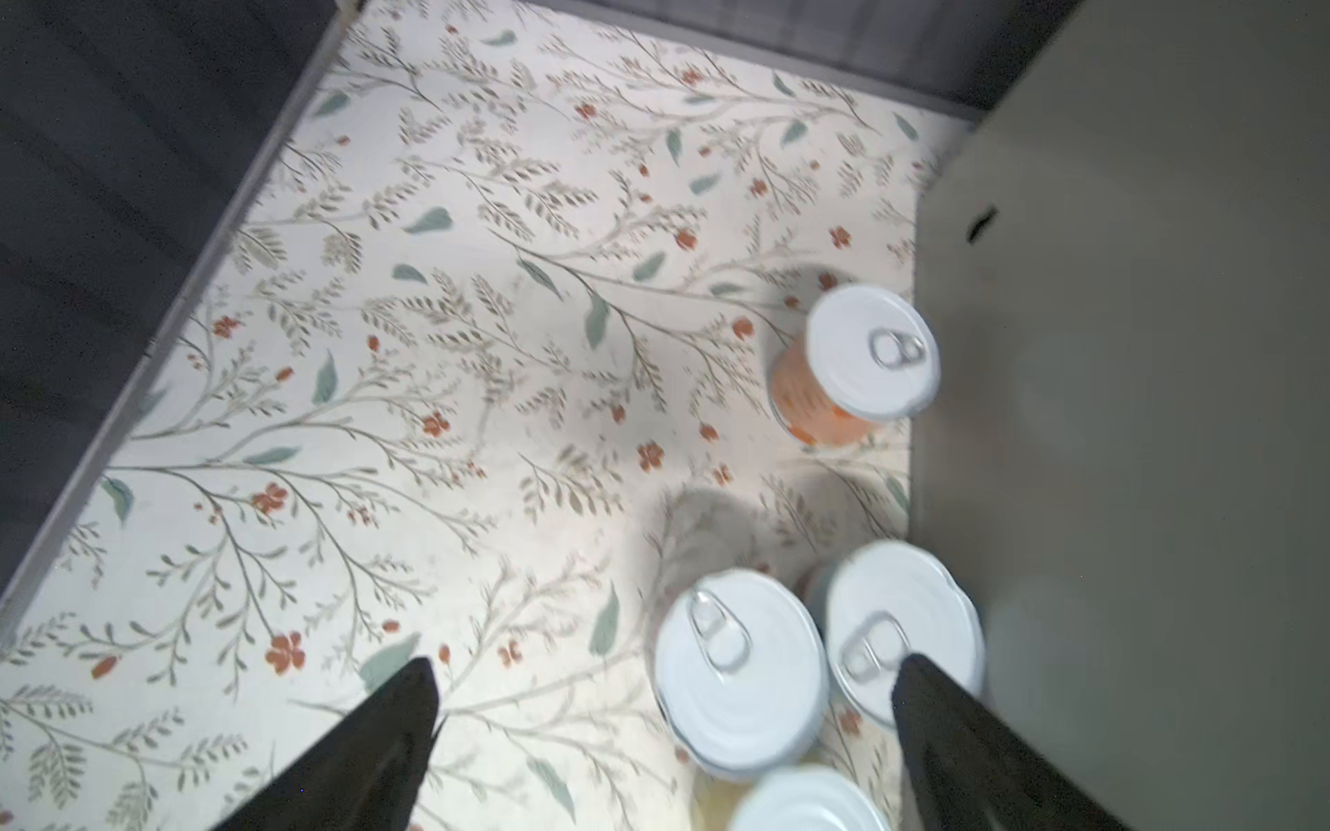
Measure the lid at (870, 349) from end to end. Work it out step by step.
True size ≈ 7.4 cm
Edge pixels: (837, 289), (906, 415)
Size in pixels = √((906 - 837)² + (415 - 289)²) = 144 px
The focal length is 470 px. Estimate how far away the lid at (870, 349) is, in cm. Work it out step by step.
Distance from the camera = focal length × true size / size in pixels = 470 × 7.4 / 144 = 24.2 cm
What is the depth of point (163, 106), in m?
0.30
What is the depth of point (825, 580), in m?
0.23
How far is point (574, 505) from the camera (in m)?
0.27
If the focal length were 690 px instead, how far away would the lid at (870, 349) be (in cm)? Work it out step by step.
Distance from the camera = focal length × true size / size in pixels = 690 × 7.4 / 144 = 35.5 cm
